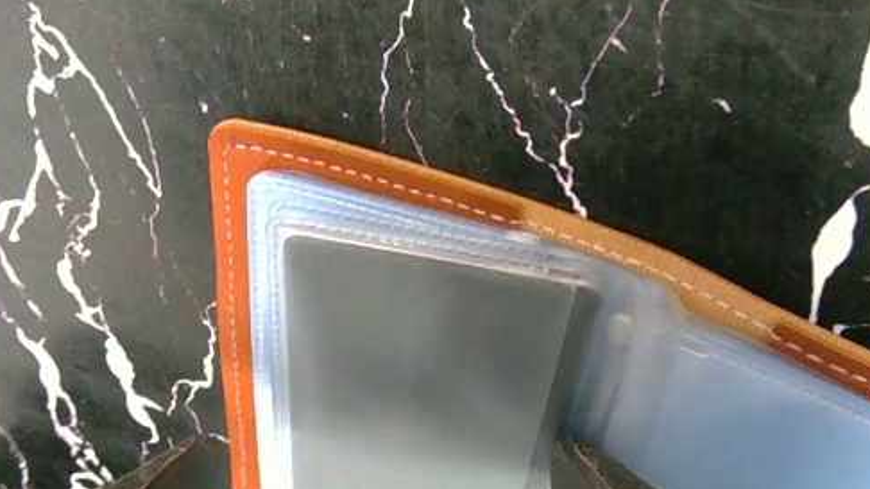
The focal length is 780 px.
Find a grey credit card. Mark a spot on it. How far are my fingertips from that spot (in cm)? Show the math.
Where the fingertips would meet: pixel (382, 455), depth ≈ 14.9 cm
Grey credit card: pixel (435, 341), depth ≈ 13.8 cm
Forward = object depth − fingertip depth = 13.8 − 14.9 = -1.1 cm
Right of the fingertips ≈ 1.0 cm
Down from the fingertips ≈ -2.1 cm
Total distance = √(forward² + right² + down²) = √((-1.1)² + 1.0² + (-2.1)²) = 2.6 cm
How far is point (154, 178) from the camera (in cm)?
16.1
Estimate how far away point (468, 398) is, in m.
0.14
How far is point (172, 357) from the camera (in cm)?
19.4
